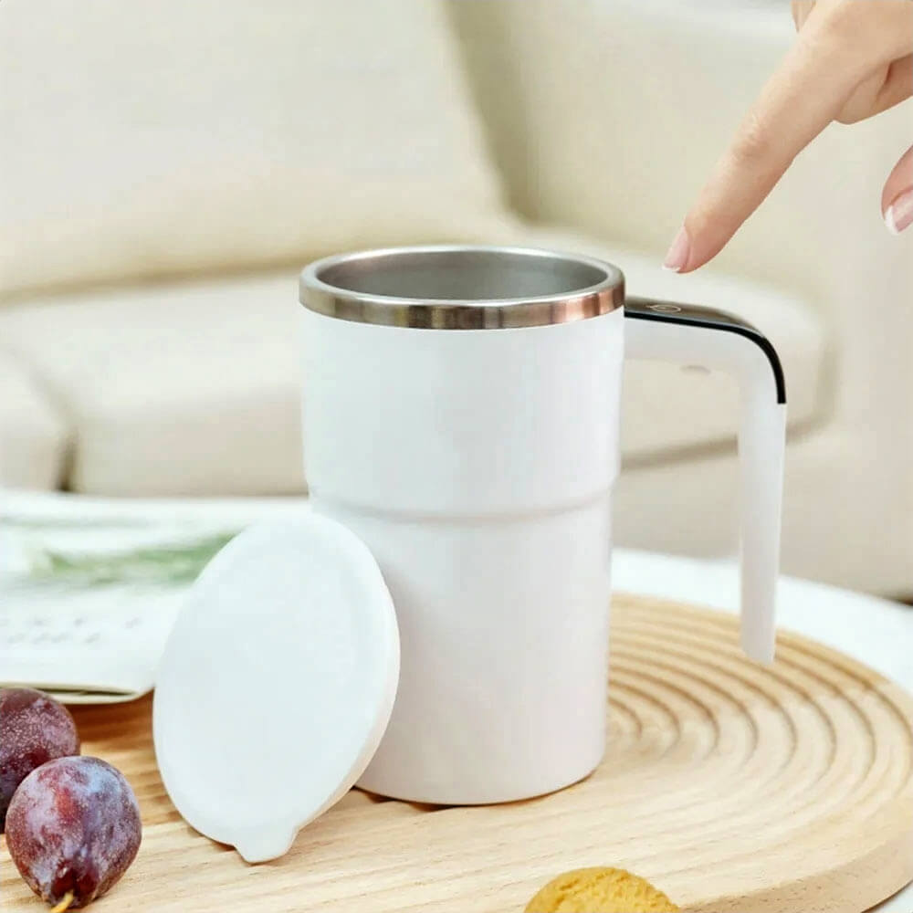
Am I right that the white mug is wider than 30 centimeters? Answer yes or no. No
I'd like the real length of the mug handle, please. About 9.7 centimeters
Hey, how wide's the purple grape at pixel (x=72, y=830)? About 3.1 centimeters
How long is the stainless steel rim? About 8.1 centimeters
